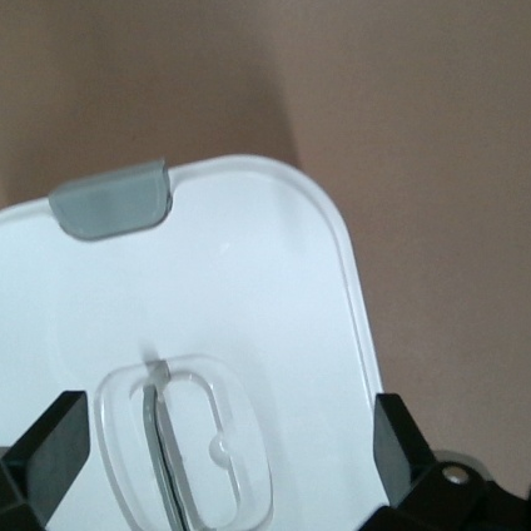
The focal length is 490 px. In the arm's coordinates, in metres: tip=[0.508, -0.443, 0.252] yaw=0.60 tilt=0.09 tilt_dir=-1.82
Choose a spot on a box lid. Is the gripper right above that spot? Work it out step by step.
Box lid: pixel (231, 299)
Spot straight below the gripper: (255, 322)
Gap right in the picture ~ -0.013 m
Gap up in the picture ~ 0.013 m
Picture right, in the arm's axes = (cos(yaw), sin(yaw)) = (cos(0.60), sin(0.60)) = (0.825, 0.565)
Picture up, in the arm's axes = (-sin(yaw), cos(yaw)) = (-0.565, 0.825)
Move = gap right * picture right + gap up * picture up = -0.013 * (0.825, 0.565) + 0.013 * (-0.565, 0.825) = (-0.018, 0.003) m
New position = tip + move = (0.508, -0.443) + (-0.018, 0.003) = (0.490, -0.440) m
Length of the move = sqrt((-0.018)**2 + 0.003**2) = 0.018 m
Lined up (within 0.02 m)? 0.018 < 0.02, so yes
